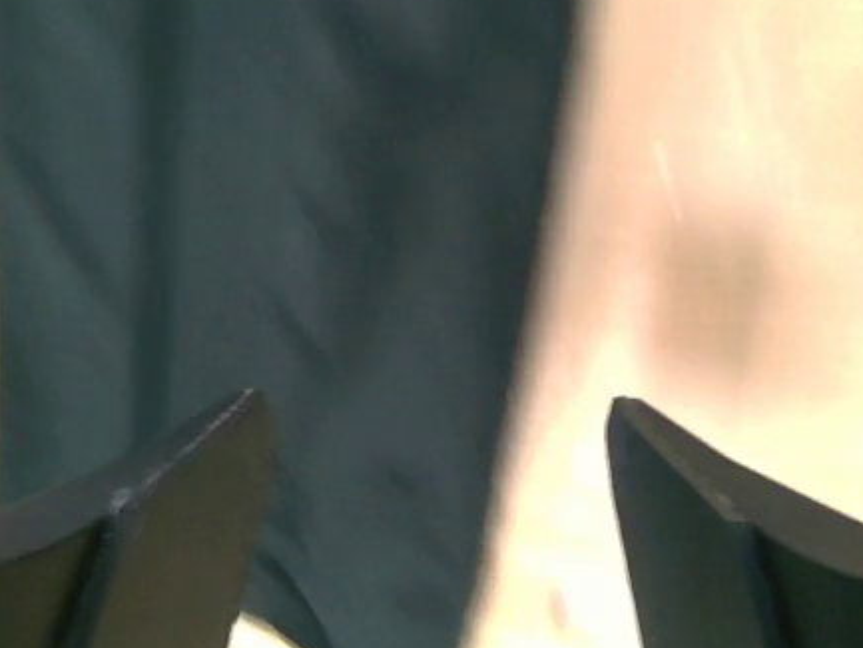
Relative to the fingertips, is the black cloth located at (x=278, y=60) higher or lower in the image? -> higher
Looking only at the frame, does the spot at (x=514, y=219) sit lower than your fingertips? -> no
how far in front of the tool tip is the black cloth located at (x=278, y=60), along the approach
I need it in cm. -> 14.3 cm
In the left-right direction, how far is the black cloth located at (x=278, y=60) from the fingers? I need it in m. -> left: 0.053 m
